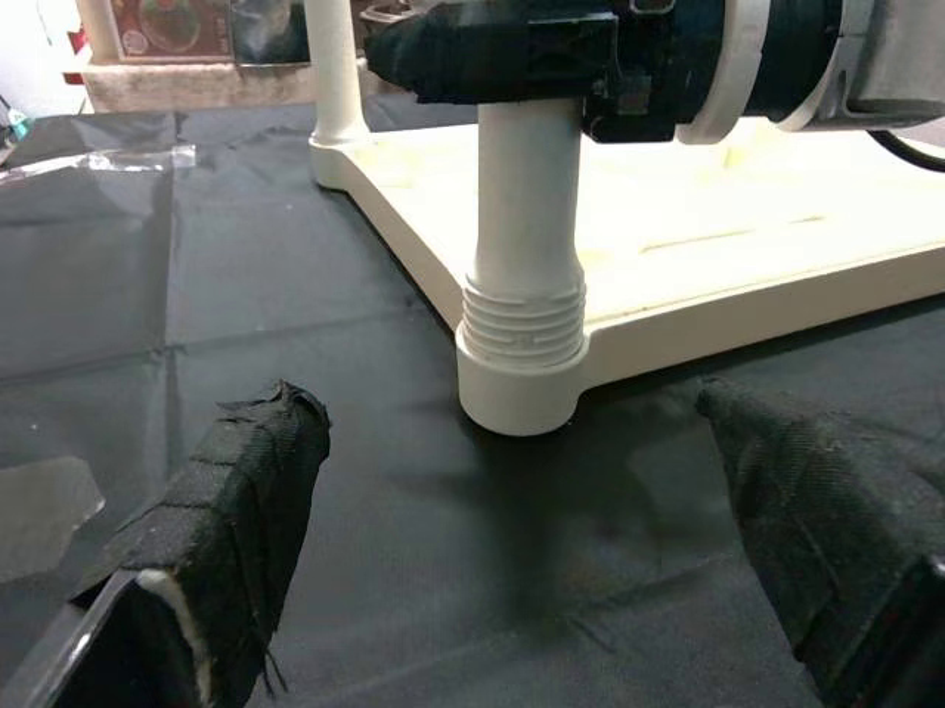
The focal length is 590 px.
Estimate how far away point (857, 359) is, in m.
0.310
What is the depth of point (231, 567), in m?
0.068
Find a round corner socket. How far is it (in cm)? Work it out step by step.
Position in the image: (513, 401)
Edge pixels: (458, 378), (581, 390)
Span in the image = sqrt((581 - 458)**2 + (390 - 378)**2) = 124 px
Physical span ~ 5.5 cm
Depth = focal length * physical span / span in the image = 590 * 5.5 / 124 = 26.2 cm
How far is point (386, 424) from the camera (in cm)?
26.7
